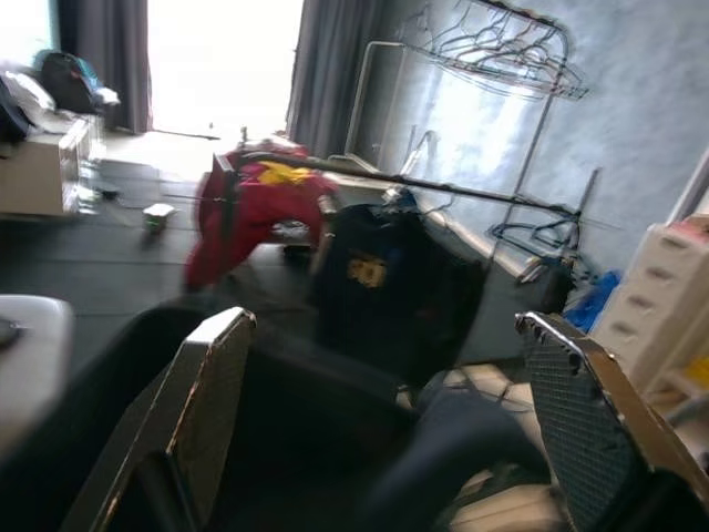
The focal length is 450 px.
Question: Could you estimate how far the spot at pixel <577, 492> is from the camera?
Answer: 8.2 cm

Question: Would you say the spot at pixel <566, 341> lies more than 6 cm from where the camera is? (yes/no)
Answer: yes

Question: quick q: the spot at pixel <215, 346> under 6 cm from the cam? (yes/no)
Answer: no

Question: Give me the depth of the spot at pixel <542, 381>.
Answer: 9.7 cm

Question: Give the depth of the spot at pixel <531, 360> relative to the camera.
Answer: 10.6 cm

